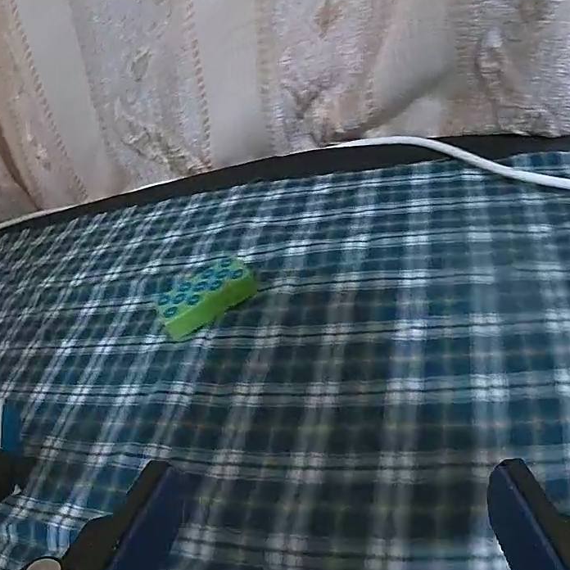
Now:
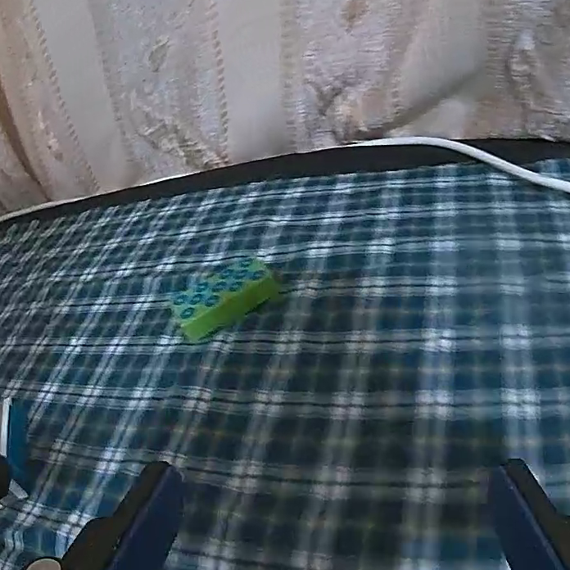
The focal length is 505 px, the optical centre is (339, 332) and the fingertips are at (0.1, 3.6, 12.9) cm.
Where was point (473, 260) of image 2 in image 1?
[446, 253]
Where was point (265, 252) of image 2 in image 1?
[245, 252]
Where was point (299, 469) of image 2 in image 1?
[276, 456]
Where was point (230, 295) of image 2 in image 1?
[211, 294]
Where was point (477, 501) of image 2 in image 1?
[447, 482]
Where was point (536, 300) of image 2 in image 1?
[506, 289]
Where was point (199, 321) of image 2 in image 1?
[182, 319]
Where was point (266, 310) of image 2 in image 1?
[245, 307]
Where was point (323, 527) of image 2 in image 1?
[299, 509]
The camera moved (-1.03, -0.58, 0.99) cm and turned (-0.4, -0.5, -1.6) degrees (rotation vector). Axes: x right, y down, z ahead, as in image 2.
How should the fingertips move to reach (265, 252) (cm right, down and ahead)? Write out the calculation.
Same point in image 1: (245, 252)
Lens distortion: too large to triangulate
Depth: about 32.5 cm
Right of the camera = (x - centre x) * depth / focal length = (265 - 339) * 32.5 / 505 = -4.8 cm
Down from the camera = (y - centre y) * depth / focal length = (252 - 332) * 32.5 / 505 = -5.1 cm
Offset = (right, down, depth) - fingertips = (-4.8, -5.1, 32.5) - (0.1, 3.6, 12.9) = (-4.9, -8.7, 19.6) cm
Would closing now pinch that exact spot? no
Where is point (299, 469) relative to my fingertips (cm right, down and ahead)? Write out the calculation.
Same point in image 1: (276, 456)
Lens distortion: small
Without the rotation = (276, 456) rotated by (0.4, 0.5, 1.6) degrees = (277, 450)
Disparity in x = 277 - 299 = -22 px
Pixels from centre = 277 - 339 = -62 px
Depth = (focal length * move right - pixels from centre * move ahead) / disparity = (505 * (-1.03) - (-62) * 0.99) / (-22) = (-520.15 - (-61.38)) / (-22) = -458.77 / (-22) = 20.9 cm
Right of the camera = (x - centre x) * depth / focal length = (299 - 339) * 20.9 / 505 = -1.7 cm
Down from the camera = (y - centre y) * depth / focal length = (469 - 332) * 20.9 / 505 = 5.7 cm
Offset = (right, down, depth) - fingertips = (-1.7, 5.7, 20.9) - (0.1, 3.6, 12.9) = (-1.8, 2.1, 8.0) cm
Would closing now pinch that exact spot? no
